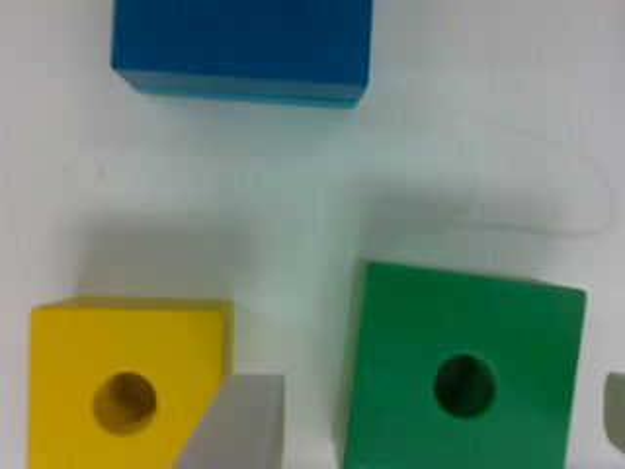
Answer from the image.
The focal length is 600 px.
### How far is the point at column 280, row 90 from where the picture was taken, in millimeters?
Roughly 158 mm

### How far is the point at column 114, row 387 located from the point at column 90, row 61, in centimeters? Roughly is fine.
Roughly 9 cm

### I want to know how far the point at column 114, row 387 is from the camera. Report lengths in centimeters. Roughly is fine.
Roughly 16 cm

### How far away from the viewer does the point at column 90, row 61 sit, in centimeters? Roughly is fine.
Roughly 17 cm

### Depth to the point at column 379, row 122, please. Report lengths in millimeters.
Roughly 175 mm

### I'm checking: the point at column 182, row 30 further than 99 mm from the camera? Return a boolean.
True

